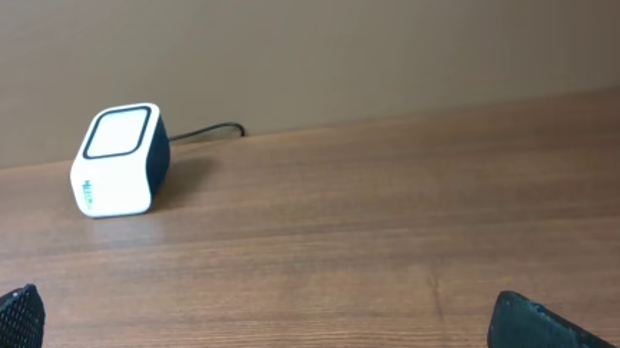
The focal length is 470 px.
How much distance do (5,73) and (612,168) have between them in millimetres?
731

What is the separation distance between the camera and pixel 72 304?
0.390 meters

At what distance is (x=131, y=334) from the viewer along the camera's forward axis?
352mm

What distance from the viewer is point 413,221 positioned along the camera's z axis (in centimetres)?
42.6

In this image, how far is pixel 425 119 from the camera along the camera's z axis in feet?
1.985

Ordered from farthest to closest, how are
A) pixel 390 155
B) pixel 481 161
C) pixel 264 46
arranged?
pixel 264 46, pixel 390 155, pixel 481 161

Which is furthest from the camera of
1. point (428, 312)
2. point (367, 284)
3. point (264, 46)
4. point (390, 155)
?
point (264, 46)

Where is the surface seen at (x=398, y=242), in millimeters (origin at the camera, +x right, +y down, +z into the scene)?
(73, 57, 404)

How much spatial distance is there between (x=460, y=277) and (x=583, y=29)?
0.386m

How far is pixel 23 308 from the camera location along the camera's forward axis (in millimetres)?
84

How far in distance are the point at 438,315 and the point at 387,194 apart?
0.521 feet

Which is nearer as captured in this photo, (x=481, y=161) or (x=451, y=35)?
(x=481, y=161)

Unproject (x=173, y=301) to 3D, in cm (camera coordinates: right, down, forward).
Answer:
(-11.2, 10.4, 37.8)

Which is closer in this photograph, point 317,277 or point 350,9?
point 317,277

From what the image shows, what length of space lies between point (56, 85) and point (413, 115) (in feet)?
1.604

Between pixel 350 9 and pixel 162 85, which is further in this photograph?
pixel 162 85

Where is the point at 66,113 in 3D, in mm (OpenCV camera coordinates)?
(-349, -86, 631)

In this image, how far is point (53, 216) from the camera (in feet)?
1.725

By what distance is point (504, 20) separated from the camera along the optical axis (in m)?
0.563

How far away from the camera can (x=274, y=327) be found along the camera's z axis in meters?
0.341

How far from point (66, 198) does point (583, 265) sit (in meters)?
0.542

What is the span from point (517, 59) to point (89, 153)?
524 mm

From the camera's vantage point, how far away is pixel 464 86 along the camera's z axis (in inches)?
23.87
